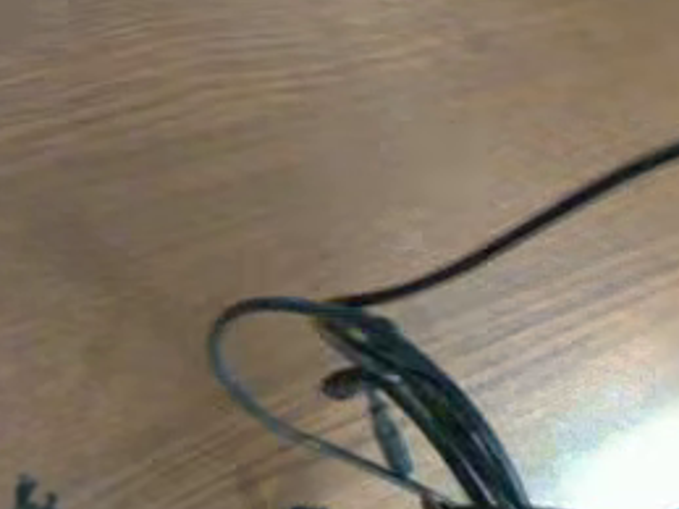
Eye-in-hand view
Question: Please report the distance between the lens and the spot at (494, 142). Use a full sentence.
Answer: In camera coordinates, the spot at (494, 142) has a depth of 45.9cm.

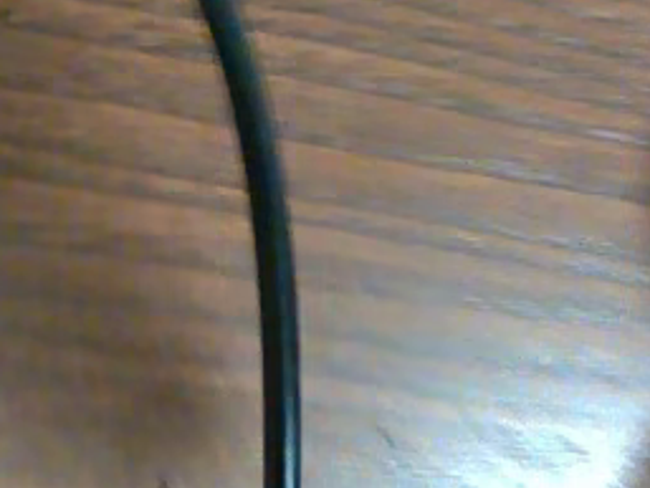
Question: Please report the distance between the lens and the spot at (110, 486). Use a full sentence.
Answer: In camera coordinates, the spot at (110, 486) has a depth of 10.2cm.

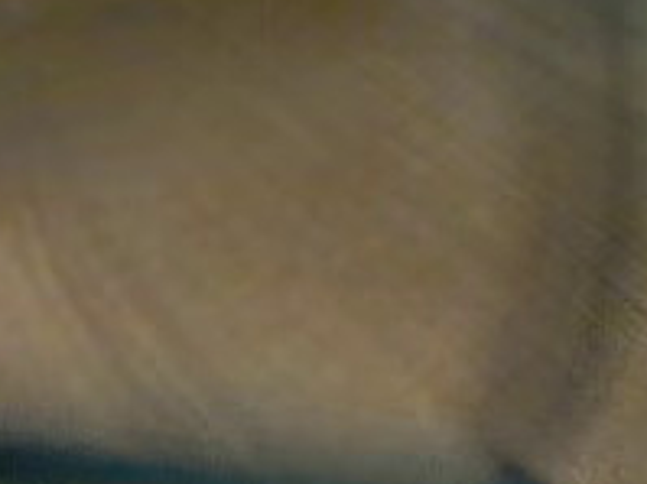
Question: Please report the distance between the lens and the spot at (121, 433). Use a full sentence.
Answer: In camera coordinates, the spot at (121, 433) has a depth of 45.7cm.

